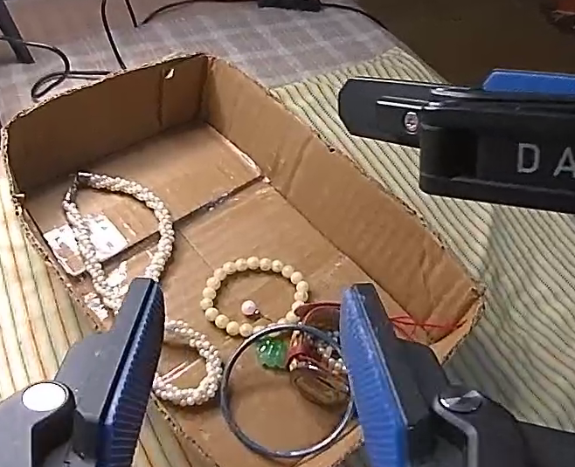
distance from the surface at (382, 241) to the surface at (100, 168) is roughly 19.5 cm
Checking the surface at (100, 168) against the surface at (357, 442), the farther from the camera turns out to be the surface at (100, 168).
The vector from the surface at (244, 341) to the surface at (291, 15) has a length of 38.6 cm.
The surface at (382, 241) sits 32.9 cm from the camera.
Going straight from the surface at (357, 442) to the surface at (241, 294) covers 13.1 cm.
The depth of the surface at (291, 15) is 54.5 cm.
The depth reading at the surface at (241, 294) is 32.2 cm.
